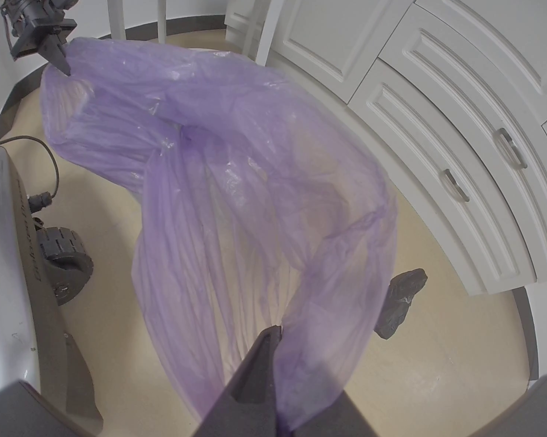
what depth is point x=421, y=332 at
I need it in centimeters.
36.3

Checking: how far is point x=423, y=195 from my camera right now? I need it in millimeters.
492

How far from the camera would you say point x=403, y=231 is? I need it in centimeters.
48.3

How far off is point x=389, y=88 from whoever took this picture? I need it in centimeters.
41.5

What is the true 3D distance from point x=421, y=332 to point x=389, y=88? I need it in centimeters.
65.7

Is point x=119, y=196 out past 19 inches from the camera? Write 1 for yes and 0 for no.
0

